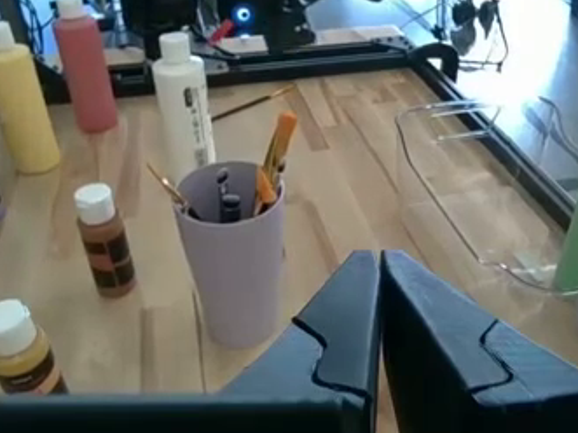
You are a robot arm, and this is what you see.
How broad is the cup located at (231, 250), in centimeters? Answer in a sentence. The cup located at (231, 250) has a width of 6.8 cm.
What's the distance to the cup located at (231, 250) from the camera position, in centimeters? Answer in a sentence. The cup located at (231, 250) sits 37.8 cm from the camera.
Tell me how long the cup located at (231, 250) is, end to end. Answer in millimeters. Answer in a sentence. The estimate for the length of the cup located at (231, 250) is 142 mm.
